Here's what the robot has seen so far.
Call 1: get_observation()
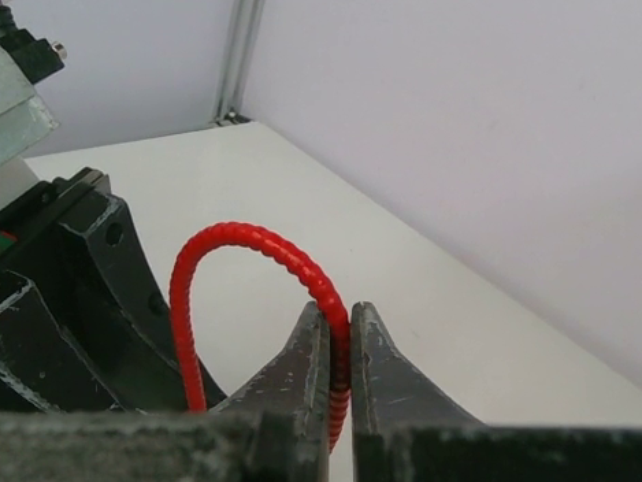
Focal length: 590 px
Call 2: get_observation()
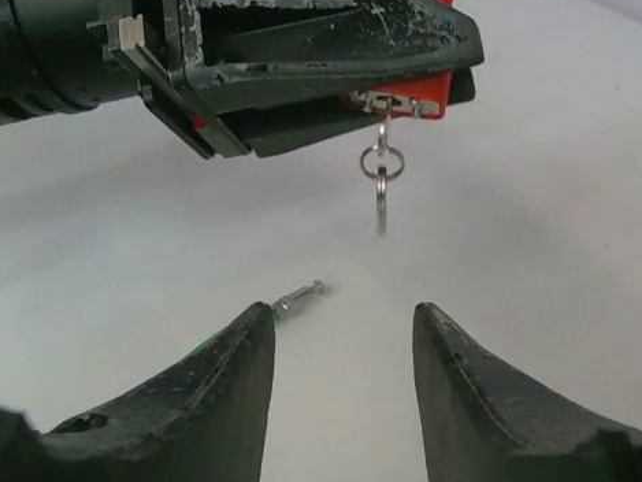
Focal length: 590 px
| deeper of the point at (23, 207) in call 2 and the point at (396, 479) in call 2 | The point at (23, 207) in call 2. |
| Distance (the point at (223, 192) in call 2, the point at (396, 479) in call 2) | 23.5 cm. |
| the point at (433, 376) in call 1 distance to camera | 57.8 cm. |
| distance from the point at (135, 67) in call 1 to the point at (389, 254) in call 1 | 43.5 cm. |
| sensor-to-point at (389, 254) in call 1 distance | 73.7 cm. |
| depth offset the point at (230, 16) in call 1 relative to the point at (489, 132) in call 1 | 18.9 cm. |
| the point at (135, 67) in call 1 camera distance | 82.1 cm. |
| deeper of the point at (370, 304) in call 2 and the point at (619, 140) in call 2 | The point at (619, 140) in call 2. |
